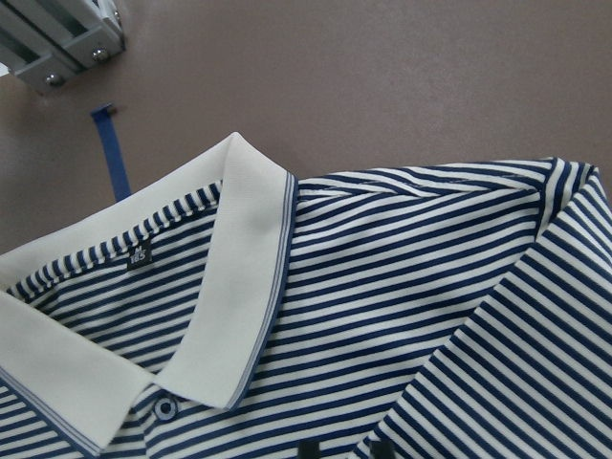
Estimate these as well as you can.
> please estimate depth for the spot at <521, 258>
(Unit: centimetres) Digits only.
18.2
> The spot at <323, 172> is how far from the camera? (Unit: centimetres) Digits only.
22.8
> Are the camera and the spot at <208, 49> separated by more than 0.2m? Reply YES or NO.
YES
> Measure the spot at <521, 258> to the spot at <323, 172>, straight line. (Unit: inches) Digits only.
4.0
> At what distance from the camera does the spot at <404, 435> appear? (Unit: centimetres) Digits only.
18.2
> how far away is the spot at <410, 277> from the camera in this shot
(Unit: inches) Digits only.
7.9
